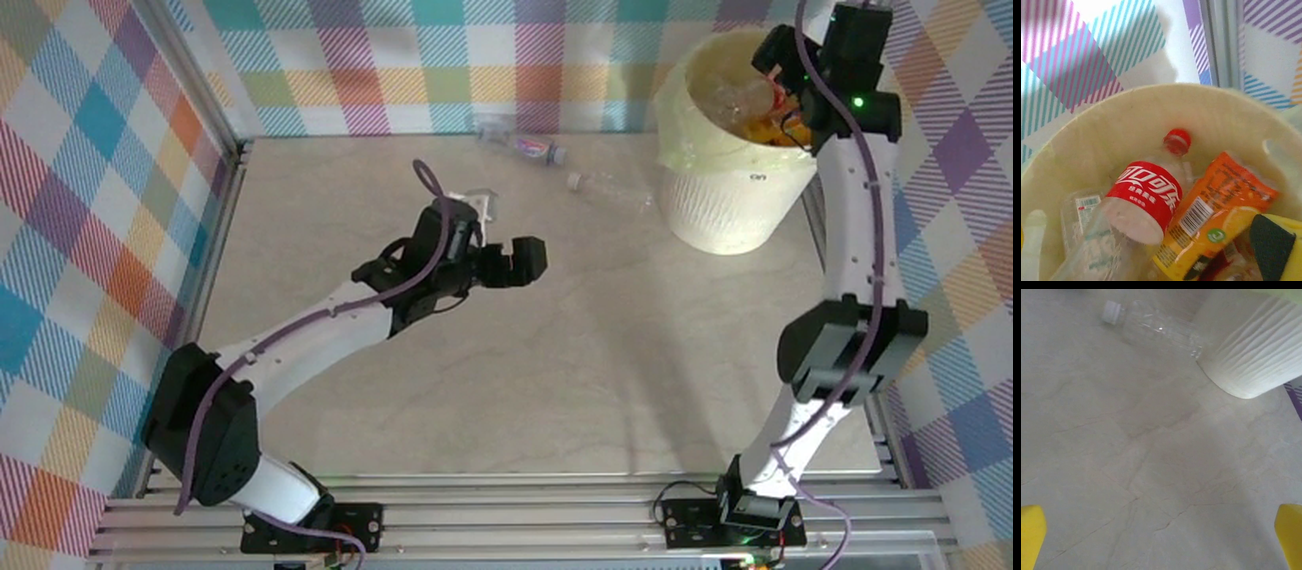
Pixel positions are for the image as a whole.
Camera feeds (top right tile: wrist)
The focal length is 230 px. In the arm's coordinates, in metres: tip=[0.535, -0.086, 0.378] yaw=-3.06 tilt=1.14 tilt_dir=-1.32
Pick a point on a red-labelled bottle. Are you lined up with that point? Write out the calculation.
Red-labelled bottle: at (1147, 195)
Spot straight below the gripper: (1195, 275)
Error right in the picture ≈ -0.021 m
Error up in the picture ≈ 0.052 m
Picture right, in the arm's axes = (cos(yaw), sin(yaw)) = (cos(-3.06), sin(-3.06)) = (-0.997, -0.082)
Picture up, in the arm's axes = (-sin(yaw), cos(yaw)) = (0.082, -0.997)
Move = error right · picture right + error up · picture up = -0.021 · (-0.997, -0.082) + 0.052 · (0.082, -0.997) = (0.025, -0.050) m
Target = tip + move = (0.535, -0.086) + (0.025, -0.050) = (0.560, -0.136) m
Distance to move = √(0.025² + (-0.050)²) = 0.056 m
Lined up (within 0.02 m)? 0.056 ≥ 0.02, so no
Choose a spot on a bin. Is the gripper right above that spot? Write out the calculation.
Bin: at (1123, 111)
Spot straight below the gripper: (1195, 275)
Error right in the picture ≈ -0.043 m
Error up in the picture ≈ 0.156 m
Picture right, in the arm's axes = (cos(yaw), sin(yaw)) = (cos(-3.06), sin(-3.06)) = (-0.997, -0.082)
Picture up, in the arm's axes = (-sin(yaw), cos(yaw)) = (0.082, -0.997)
Move = error right · picture right + error up · picture up = -0.043 · (-0.997, -0.082) + 0.156 · (0.082, -0.997) = (0.056, -0.152) m
Target = tip + move = (0.535, -0.086) + (0.056, -0.152) = (0.591, -0.238) m
Distance to move = √(0.056² + (-0.152)²) = 0.162 m
Lined up (within 0.02 m)? 0.162 ≥ 0.02, so no
